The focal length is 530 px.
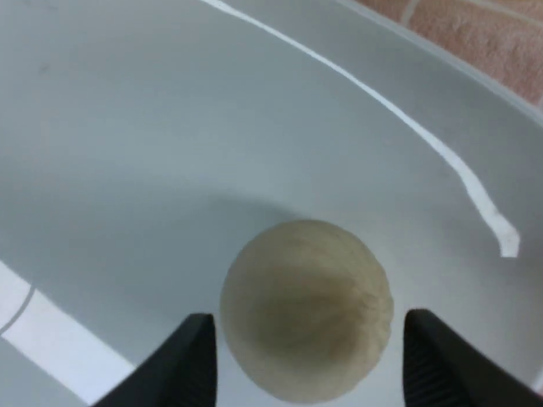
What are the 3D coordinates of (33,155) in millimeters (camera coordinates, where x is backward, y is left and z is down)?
(-216, 95, -19)

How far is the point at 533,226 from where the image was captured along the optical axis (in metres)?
0.162

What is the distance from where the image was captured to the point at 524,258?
0.534 feet

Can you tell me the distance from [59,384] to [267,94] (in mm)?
141

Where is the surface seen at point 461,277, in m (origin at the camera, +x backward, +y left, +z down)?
(-0.164, -0.060, 0.023)

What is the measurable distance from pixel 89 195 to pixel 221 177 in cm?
5.6

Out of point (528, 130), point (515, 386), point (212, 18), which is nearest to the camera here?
point (515, 386)

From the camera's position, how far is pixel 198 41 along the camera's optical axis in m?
0.191

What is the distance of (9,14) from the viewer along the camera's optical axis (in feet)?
0.699

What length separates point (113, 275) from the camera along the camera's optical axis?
20.6 cm

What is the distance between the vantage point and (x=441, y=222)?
0.541ft

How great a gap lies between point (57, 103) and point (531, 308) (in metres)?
0.186

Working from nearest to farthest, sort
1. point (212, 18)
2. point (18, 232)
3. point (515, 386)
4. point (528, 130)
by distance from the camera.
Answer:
1. point (515, 386)
2. point (528, 130)
3. point (212, 18)
4. point (18, 232)

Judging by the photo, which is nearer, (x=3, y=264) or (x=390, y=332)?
(x=390, y=332)

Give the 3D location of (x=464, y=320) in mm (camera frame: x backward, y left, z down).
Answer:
(-165, -61, 37)

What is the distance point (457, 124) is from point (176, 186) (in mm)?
100

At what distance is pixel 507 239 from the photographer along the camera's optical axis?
0.531ft

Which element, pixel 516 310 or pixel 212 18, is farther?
pixel 212 18

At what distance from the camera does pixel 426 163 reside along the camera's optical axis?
16.4 cm

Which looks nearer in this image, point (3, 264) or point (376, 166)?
point (376, 166)

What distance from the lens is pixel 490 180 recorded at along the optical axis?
0.162 meters

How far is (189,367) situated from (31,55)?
16.9 centimetres

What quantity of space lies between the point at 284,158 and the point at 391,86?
0.142 feet
